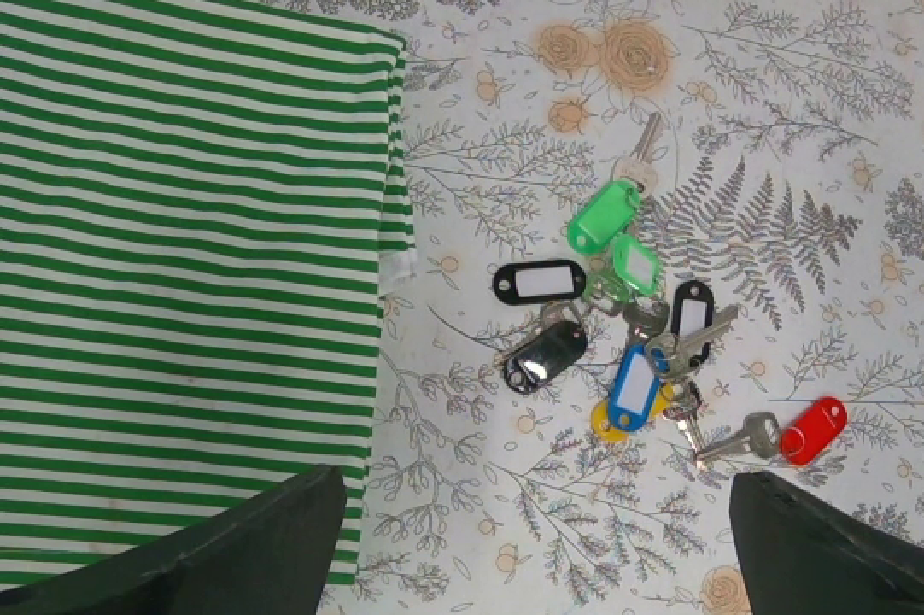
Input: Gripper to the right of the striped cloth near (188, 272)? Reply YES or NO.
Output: YES.
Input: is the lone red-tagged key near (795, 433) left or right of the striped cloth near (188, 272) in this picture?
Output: Right.
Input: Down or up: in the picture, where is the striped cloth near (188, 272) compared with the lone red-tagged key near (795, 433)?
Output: Up.
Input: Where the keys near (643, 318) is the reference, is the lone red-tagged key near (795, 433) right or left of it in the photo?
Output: Right.
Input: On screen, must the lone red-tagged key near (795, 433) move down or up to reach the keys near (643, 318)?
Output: Up.
